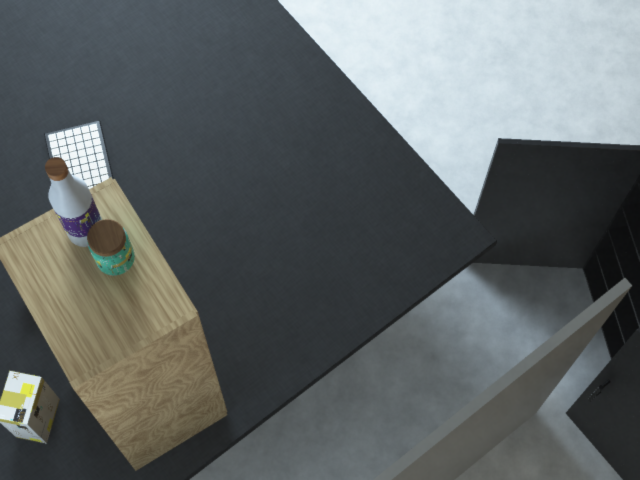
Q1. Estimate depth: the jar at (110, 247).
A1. roughly 172 cm

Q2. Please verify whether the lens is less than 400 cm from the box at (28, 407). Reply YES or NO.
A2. YES

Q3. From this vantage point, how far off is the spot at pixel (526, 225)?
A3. roughly 297 cm

